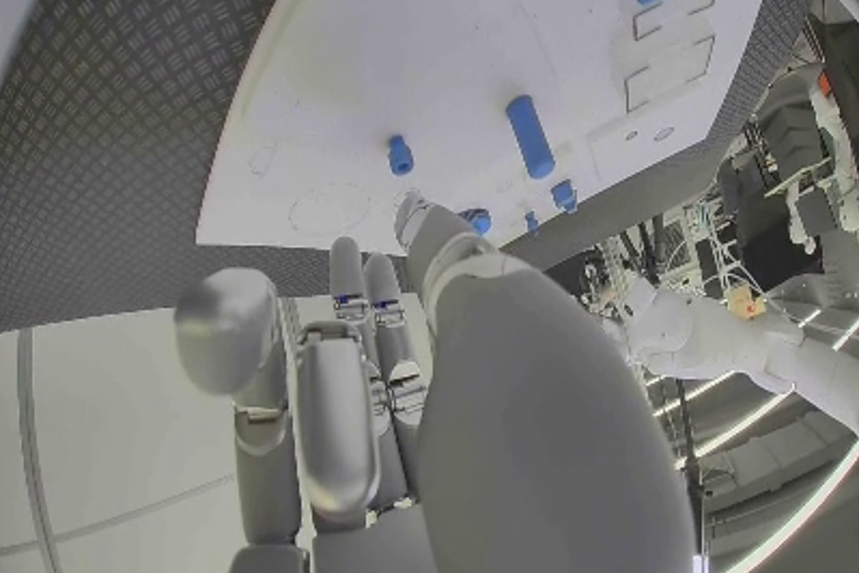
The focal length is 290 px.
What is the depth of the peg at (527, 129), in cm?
15.2
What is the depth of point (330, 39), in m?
0.086
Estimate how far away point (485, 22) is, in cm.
10.2
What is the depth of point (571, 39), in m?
0.121
